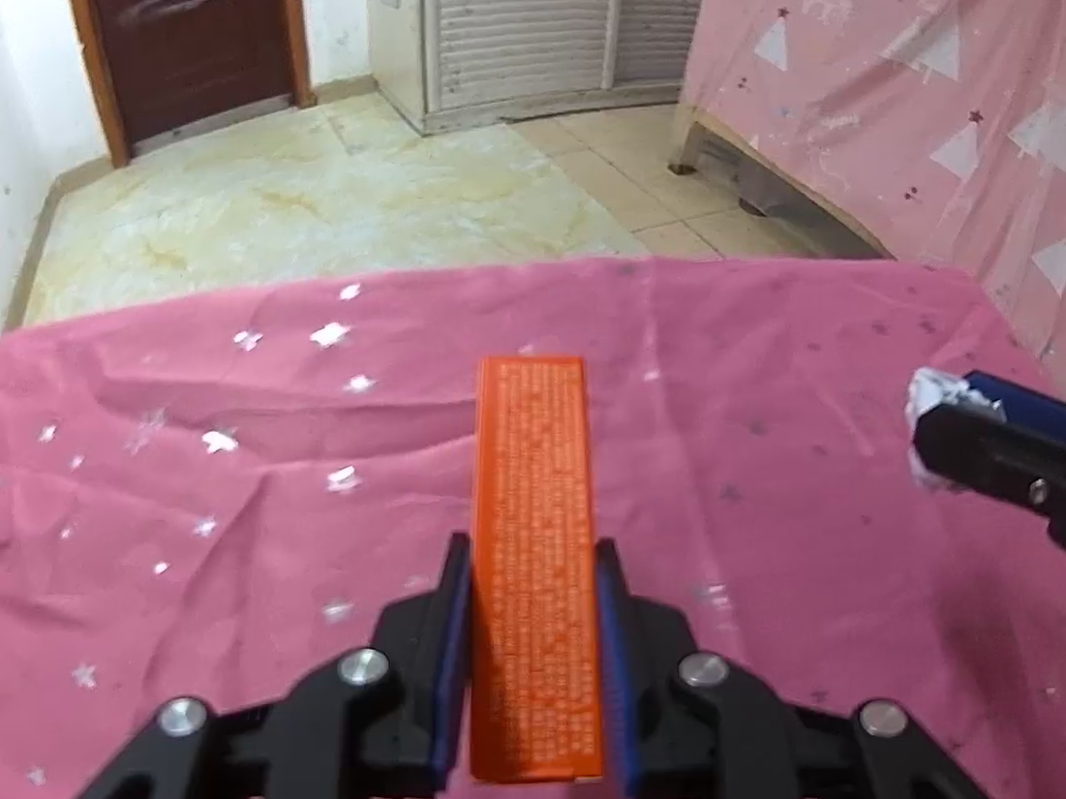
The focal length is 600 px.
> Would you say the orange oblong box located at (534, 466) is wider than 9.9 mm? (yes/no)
Yes
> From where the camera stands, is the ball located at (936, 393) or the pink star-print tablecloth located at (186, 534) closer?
ball
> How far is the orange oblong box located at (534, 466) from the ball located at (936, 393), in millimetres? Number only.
108
